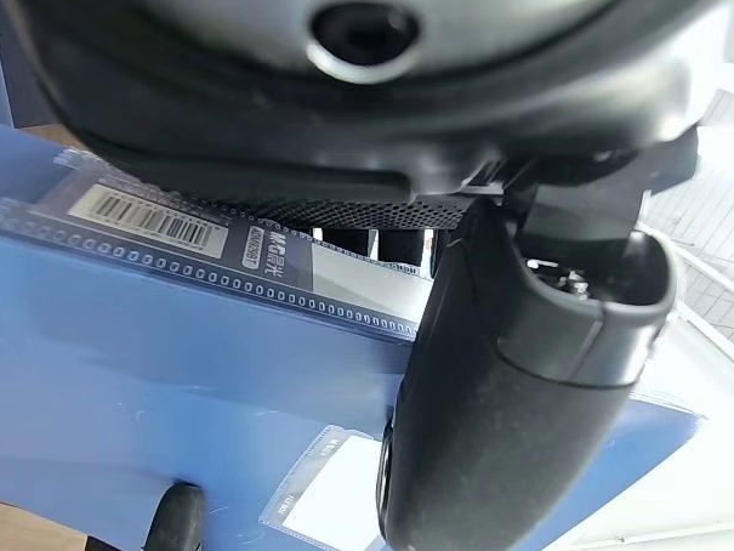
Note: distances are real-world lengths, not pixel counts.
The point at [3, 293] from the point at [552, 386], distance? 12.9 centimeters
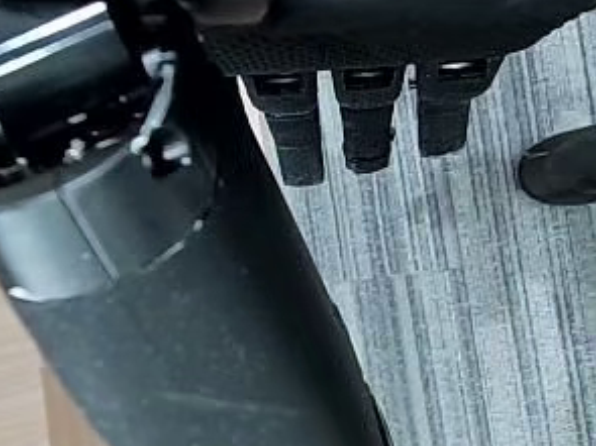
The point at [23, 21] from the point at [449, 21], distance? 4.4 centimeters
